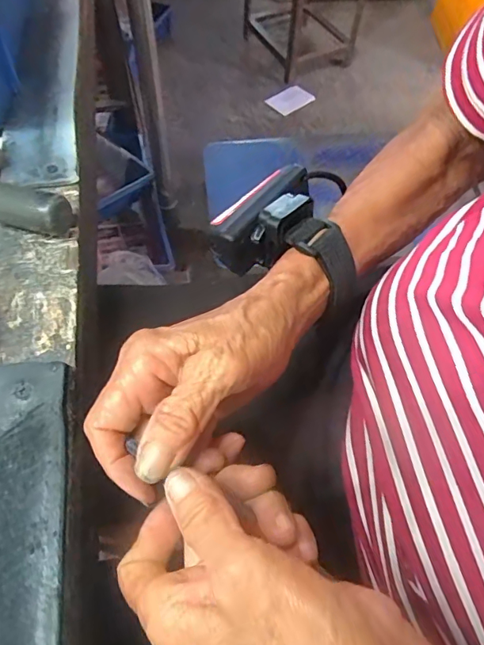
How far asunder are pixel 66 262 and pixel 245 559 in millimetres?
206

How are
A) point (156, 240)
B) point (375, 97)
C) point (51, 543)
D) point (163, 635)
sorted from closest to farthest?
point (163, 635) → point (51, 543) → point (156, 240) → point (375, 97)

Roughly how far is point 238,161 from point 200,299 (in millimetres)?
818

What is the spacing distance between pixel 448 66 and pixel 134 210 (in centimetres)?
86.9

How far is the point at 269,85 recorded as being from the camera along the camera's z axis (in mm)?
1500

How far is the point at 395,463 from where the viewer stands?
22.7cm

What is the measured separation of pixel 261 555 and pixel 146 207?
100.2cm

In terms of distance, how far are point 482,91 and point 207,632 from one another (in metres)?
0.27

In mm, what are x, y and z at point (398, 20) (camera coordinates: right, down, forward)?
(501, -971, 1570)

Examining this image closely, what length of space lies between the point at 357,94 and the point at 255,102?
0.30 m

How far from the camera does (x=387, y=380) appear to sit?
9.15 inches

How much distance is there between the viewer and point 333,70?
148.8 cm

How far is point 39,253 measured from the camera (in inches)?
11.12

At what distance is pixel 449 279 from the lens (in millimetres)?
224

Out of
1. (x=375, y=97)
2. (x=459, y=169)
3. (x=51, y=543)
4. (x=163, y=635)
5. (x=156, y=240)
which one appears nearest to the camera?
(x=163, y=635)

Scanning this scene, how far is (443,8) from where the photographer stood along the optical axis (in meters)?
1.44

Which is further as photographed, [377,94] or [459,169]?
[377,94]

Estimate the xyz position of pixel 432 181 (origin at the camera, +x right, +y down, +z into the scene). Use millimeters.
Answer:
(117, -87, 298)

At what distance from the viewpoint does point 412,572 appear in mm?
210

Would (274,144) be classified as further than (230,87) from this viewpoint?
No

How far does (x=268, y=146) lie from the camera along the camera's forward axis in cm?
114.8

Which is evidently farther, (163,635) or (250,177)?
(250,177)

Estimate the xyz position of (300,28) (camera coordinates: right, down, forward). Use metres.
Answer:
(0.172, -0.877, 1.447)
